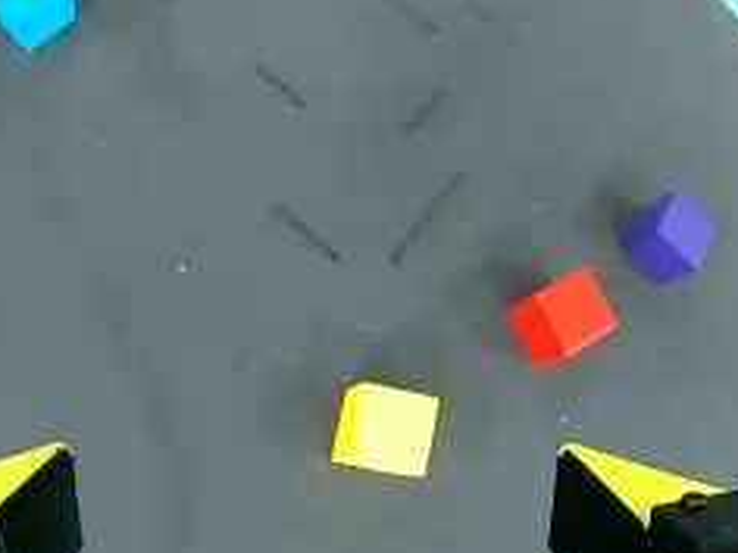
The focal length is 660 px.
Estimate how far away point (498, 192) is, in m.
0.308
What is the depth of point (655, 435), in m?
0.283
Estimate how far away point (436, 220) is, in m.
0.296
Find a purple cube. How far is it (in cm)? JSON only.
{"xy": [670, 239], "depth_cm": 28.2}
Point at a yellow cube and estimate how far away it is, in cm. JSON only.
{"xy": [386, 432], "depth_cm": 23.0}
